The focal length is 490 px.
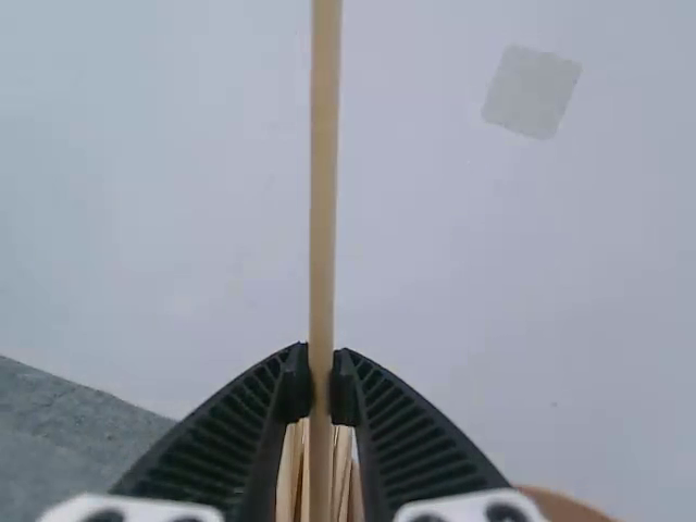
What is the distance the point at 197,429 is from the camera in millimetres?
91

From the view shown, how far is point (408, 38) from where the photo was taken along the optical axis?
375mm

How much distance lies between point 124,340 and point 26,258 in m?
0.123

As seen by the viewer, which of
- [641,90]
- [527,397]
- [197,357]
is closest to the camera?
[641,90]

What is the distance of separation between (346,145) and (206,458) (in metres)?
0.336

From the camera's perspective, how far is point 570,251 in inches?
14.97

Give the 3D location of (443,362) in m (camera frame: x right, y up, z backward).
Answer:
(0.071, -0.085, -0.413)

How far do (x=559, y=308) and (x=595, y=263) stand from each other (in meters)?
0.044

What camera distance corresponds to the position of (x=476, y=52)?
14.51 inches

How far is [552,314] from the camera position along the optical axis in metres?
0.391

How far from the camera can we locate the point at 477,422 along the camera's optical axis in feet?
1.371

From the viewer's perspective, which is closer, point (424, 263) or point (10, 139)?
point (424, 263)

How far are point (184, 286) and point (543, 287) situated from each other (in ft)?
1.013

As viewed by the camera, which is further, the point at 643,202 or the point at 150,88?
the point at 150,88

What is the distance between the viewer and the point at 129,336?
463 millimetres

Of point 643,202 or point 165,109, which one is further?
point 165,109

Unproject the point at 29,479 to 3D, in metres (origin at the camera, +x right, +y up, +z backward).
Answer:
(-0.236, -0.156, -0.349)

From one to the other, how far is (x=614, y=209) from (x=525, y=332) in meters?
0.115

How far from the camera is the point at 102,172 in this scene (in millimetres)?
438

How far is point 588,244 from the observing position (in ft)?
1.237

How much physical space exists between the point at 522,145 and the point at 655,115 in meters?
0.093

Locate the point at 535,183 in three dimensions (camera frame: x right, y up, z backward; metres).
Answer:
(0.135, 0.060, -0.376)

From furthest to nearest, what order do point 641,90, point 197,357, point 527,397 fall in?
point 197,357 > point 527,397 > point 641,90
